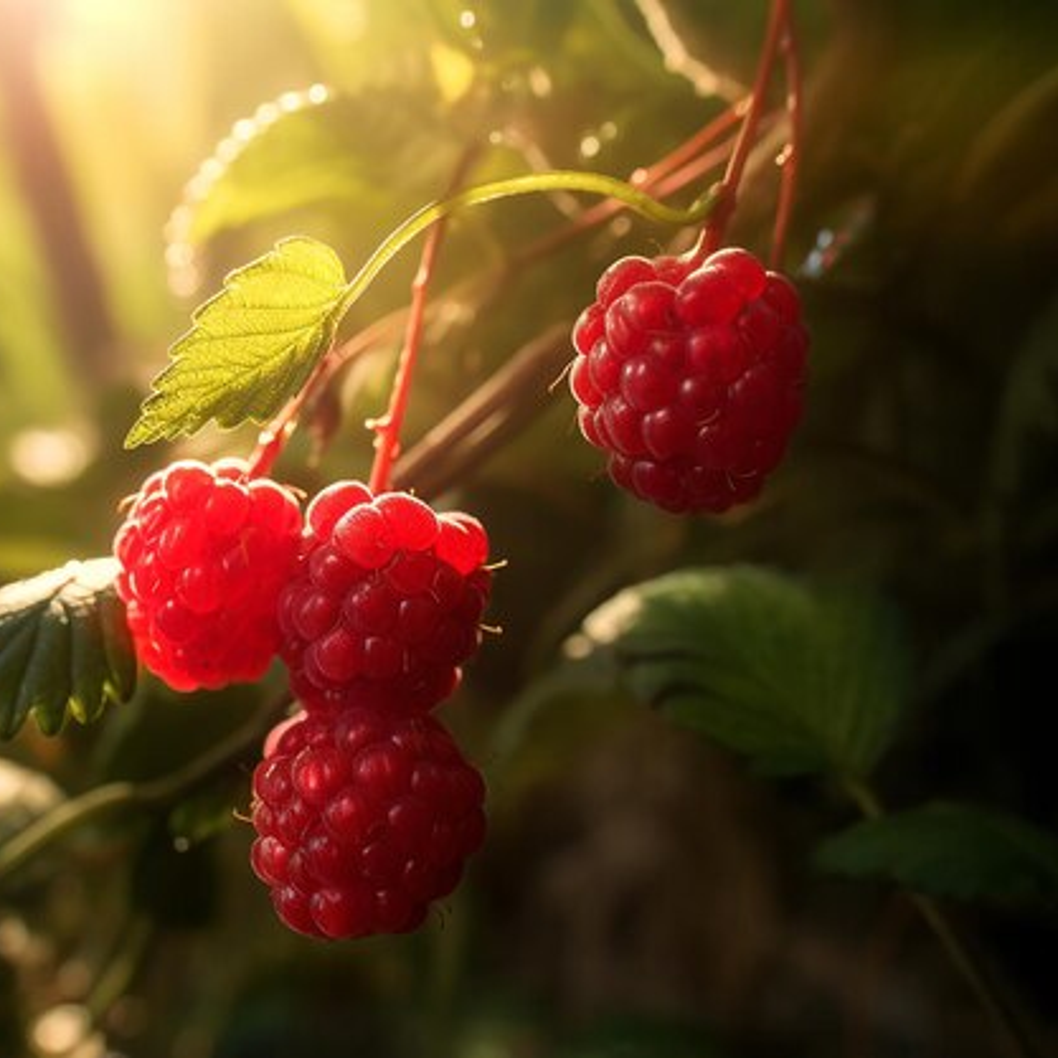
Prompt: Set the gripper width for the raspberry cluster located at 343,663: how wide is it?
Response: 1.0 inches

Prompt: Set the gripper width for the raspberry located at 691,376: how wide is it?
Response: 0.8 inches

Prompt: Give the true size of the raspberry stem located at 412,343 along its longest axis.
Response: 1.1 inches

Prompt: Which is the more distant of the green plant stem located at 82,818 and the raspberry located at 691,376?
Response: The green plant stem

Prompt: Estimate the camera's range to the raspberry stem located at 412,343.
Response: 7.6 inches

